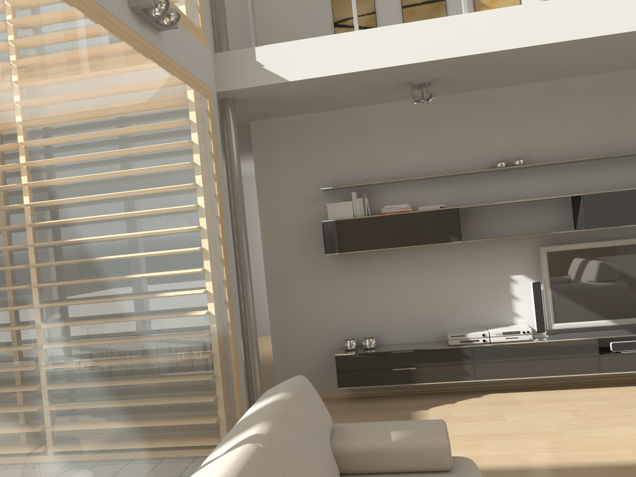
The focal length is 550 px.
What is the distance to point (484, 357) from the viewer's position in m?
4.72

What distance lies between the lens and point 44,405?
1.96m

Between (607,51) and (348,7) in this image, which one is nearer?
(607,51)

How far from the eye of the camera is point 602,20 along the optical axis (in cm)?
380

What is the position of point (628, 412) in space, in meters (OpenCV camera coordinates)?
(2.30, 1.28, 4.07)

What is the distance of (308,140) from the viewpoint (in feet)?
17.2

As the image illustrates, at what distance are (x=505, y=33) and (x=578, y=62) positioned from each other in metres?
0.90

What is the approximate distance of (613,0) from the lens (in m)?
3.79

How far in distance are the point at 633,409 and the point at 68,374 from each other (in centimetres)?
394

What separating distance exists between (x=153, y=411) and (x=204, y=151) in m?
1.84

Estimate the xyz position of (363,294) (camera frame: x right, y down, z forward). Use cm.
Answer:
(43, 53, 517)

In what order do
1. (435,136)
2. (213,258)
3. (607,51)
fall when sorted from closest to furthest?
(213,258) < (607,51) < (435,136)

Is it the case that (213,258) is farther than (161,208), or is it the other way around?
(213,258)

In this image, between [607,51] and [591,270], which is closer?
[607,51]

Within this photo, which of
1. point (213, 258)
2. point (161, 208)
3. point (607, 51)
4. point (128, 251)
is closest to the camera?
point (128, 251)

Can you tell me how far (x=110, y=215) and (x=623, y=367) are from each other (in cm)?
419

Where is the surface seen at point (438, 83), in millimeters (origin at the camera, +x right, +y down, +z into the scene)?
(1008, -1300, 4622)

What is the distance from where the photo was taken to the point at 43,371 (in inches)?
77.9

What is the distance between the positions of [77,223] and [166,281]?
85 cm

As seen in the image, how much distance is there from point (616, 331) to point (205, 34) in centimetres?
417

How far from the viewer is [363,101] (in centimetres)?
498

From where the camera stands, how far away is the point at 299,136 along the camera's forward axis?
5.26 metres

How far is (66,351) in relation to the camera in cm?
212
